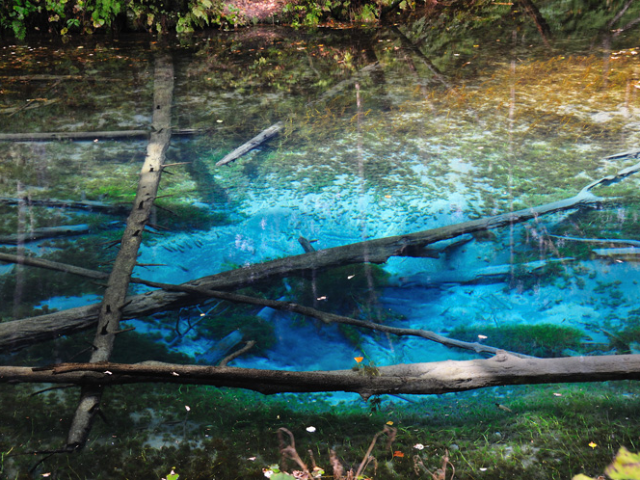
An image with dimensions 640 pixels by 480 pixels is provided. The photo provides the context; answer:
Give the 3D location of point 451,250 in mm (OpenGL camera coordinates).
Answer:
(1089, -84, -4413)

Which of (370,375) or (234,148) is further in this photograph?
(234,148)

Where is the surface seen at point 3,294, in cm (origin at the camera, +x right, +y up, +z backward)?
(-241, -41, -395)

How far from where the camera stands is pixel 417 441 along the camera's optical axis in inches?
109

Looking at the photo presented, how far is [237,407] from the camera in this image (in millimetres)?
3075

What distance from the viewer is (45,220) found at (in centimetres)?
483

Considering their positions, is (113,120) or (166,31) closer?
(113,120)

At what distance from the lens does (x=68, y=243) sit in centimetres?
456

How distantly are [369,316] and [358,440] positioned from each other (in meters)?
1.15

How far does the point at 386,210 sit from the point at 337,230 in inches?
21.6

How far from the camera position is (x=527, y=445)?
8.94 ft

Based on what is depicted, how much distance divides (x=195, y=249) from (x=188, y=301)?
2.59 feet

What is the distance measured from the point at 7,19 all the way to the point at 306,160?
9.49 m

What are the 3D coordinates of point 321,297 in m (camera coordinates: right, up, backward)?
(0.01, -0.43, -3.99)

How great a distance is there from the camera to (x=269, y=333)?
373cm

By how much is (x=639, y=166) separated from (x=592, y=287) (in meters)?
2.08

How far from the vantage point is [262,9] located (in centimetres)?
1236

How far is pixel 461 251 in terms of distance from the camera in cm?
440

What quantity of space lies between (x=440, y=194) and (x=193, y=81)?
16.8ft

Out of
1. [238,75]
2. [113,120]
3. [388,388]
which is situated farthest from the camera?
[238,75]

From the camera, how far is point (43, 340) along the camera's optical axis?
11.5ft

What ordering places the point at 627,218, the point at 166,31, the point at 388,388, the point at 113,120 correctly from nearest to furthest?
1. the point at 388,388
2. the point at 627,218
3. the point at 113,120
4. the point at 166,31

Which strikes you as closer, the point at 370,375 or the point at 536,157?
the point at 370,375
